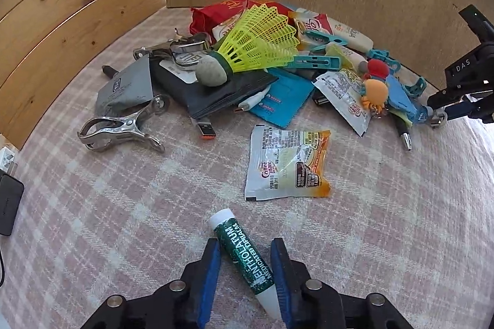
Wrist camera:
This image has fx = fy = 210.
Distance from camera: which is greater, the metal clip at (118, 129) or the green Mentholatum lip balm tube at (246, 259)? metal clip
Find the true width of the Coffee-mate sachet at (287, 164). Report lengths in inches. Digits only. 2
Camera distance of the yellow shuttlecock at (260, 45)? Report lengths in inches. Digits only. 5
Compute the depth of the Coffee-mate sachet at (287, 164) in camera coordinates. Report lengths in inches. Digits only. 5
